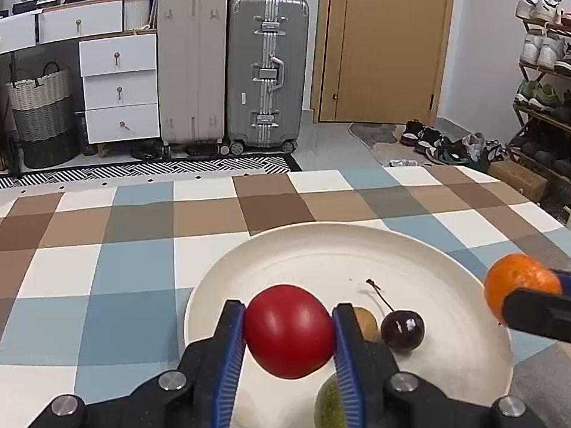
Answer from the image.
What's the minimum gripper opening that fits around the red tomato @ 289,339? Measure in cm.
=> It measures about 2.7 cm.
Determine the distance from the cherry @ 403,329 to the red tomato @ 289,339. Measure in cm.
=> About 11.6 cm.
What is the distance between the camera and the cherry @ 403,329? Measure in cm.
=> It's 19.2 cm away.
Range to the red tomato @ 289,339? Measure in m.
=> It's roughly 0.101 m from the lens.
